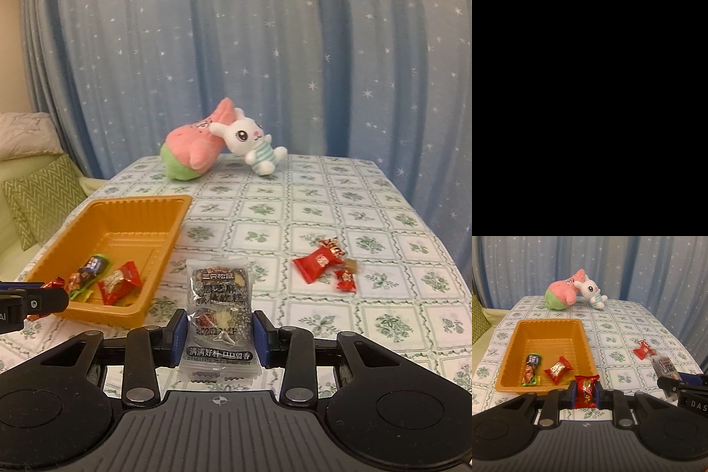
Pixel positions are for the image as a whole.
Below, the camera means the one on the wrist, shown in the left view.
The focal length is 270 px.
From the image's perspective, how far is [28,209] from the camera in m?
1.005

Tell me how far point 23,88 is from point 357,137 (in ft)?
6.124

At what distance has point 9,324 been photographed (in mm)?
99

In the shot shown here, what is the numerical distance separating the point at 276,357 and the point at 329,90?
85.6 cm

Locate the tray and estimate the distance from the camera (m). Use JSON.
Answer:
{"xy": [167, 240], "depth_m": 0.362}

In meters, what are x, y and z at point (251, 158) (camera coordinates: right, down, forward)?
(0.041, -0.190, 0.645)

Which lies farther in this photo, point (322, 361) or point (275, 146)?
point (275, 146)

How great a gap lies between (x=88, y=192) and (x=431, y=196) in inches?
60.50

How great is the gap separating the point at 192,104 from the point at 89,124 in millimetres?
669

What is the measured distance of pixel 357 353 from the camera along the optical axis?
2.85 inches

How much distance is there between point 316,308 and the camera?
33.2cm

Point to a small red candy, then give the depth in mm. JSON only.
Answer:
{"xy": [346, 280], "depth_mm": 349}

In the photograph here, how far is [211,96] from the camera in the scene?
0.971 m

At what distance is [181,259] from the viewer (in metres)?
0.428

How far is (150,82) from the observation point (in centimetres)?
94.2

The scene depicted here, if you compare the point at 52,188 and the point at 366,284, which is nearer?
the point at 366,284

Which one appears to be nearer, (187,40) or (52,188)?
(187,40)

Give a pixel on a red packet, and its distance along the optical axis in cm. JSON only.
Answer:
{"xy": [316, 263], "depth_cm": 37.4}

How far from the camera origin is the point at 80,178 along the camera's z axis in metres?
1.279

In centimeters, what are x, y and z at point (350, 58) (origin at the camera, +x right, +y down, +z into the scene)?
(36.8, -55.9, 66.7)
